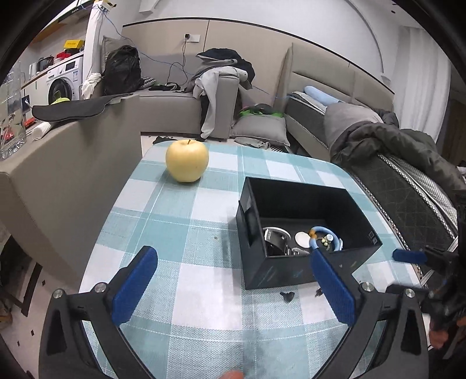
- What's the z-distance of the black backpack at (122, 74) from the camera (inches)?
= 37.4
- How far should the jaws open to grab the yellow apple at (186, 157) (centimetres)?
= 7.2
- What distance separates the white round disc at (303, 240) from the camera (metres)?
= 0.248
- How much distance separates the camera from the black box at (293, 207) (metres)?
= 0.266
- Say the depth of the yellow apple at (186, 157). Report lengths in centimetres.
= 26.9
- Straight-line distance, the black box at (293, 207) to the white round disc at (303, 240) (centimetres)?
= 5.3
